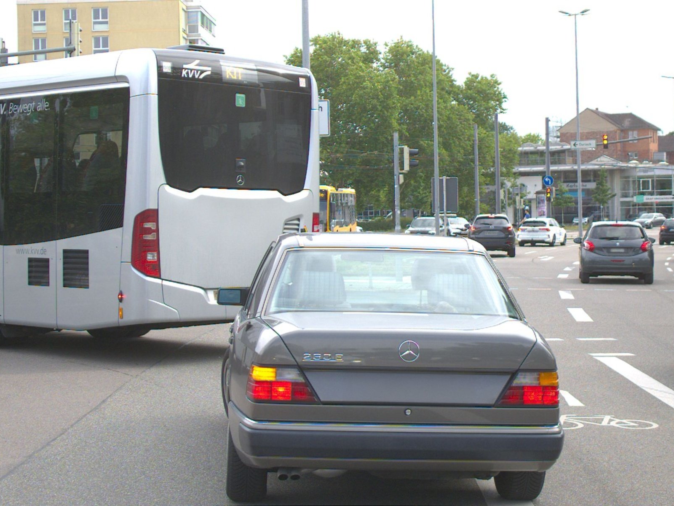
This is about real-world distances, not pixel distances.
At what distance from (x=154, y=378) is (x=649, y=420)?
15.9ft

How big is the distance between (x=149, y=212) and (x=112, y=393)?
2390mm

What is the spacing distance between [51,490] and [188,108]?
6671 millimetres

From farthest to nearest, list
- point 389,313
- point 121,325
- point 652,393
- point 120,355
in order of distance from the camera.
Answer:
point 120,355 > point 121,325 > point 652,393 > point 389,313

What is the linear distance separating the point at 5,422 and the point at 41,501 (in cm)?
301

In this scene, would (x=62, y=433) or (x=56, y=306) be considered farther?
(x=56, y=306)

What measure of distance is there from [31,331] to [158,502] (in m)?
8.79

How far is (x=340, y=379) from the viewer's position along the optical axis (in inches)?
259

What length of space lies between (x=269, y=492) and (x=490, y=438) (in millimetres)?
1271

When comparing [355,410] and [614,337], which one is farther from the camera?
[614,337]

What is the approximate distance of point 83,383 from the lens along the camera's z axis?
43.0ft

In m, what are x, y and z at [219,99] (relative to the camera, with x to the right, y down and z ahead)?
(-1.18, -1.53, 14.47)

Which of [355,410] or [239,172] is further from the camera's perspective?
[239,172]

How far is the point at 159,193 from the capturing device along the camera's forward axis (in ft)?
46.4

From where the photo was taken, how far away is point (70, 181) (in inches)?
612

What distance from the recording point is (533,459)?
6517 millimetres

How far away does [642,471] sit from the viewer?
890 centimetres

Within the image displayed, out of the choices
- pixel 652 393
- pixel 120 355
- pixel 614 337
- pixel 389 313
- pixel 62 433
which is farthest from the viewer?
pixel 614 337

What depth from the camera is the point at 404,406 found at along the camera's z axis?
6574 mm

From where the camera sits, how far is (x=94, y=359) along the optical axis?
15306 mm

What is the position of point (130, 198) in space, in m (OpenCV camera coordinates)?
(-2.07, -0.54, 14.48)

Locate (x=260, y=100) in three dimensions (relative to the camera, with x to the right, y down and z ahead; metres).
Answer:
(-0.80, -1.57, 14.97)

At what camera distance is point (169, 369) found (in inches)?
570
